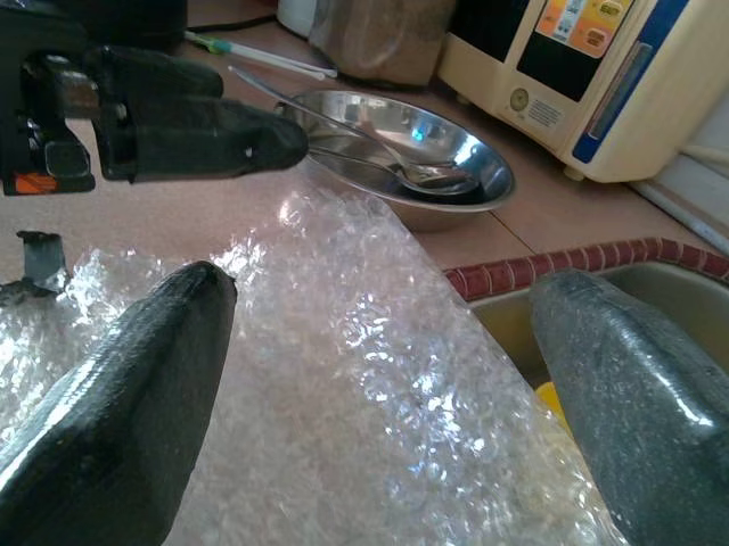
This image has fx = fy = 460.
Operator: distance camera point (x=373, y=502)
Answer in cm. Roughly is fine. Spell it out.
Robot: eleven centimetres
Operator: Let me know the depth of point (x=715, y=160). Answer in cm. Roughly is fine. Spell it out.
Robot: forty-two centimetres
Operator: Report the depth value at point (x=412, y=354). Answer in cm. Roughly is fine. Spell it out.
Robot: fourteen centimetres
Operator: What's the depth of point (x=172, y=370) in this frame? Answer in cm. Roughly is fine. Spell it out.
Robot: seven centimetres
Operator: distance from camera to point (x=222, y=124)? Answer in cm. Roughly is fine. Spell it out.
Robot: seventeen centimetres
